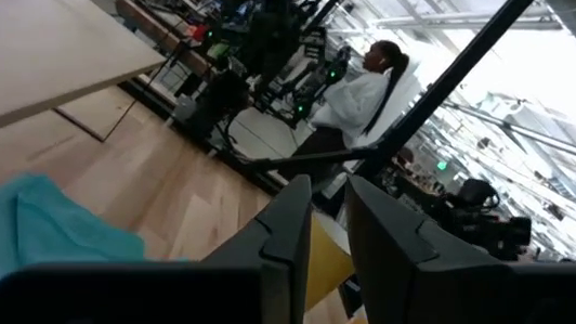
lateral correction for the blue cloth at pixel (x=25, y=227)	Left: 228 mm.
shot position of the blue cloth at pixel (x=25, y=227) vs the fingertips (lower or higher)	Lower.
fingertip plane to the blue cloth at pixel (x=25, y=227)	134 mm.
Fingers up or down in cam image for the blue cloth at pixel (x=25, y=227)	Down.
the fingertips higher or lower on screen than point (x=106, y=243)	Higher.
